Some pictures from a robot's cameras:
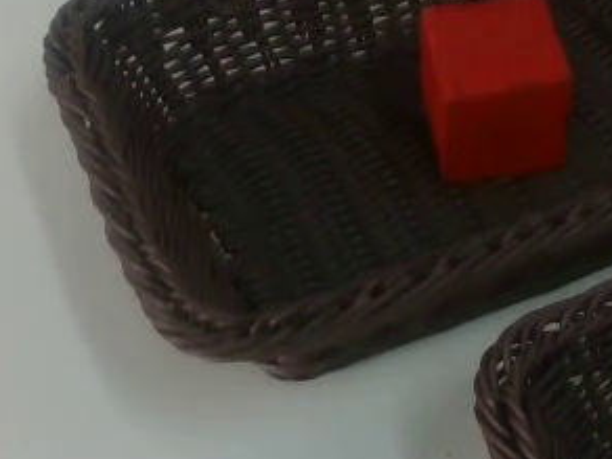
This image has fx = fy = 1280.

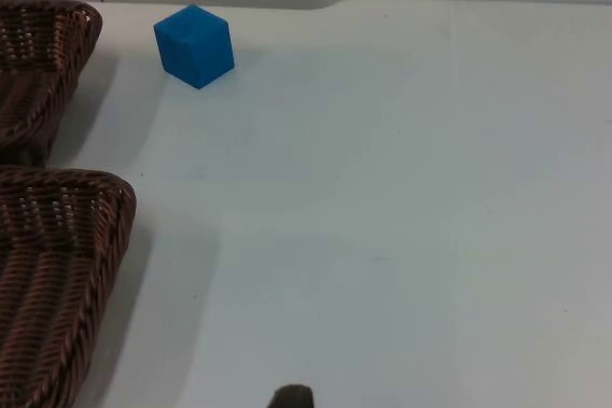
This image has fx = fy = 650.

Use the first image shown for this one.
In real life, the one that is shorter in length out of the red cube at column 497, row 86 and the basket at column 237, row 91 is the red cube.
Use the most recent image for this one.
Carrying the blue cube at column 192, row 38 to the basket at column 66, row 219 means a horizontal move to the left in the frame.
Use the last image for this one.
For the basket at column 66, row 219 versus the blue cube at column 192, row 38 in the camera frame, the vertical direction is down.
